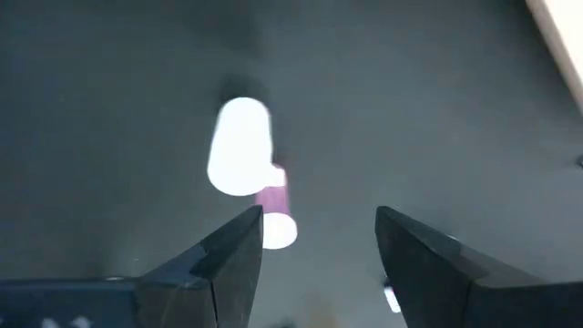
Q: What offset, measured in the gripper's frame, separates the fingertips from the white bottle at [239, 145], in cm? Reply in plain English.
A: 4.0 centimetres to the left, 1.1 centimetres up and 5.9 centimetres forward from the fingertips.
Q: find the forward offset of the pink bottle at [272, 214] from the fingertips along the tool axis
Use cm. Tell me briefly.
A: Close to 6.1 centimetres.
Q: Do you need to move left to be aligned with the pink bottle at [272, 214]?
A: yep
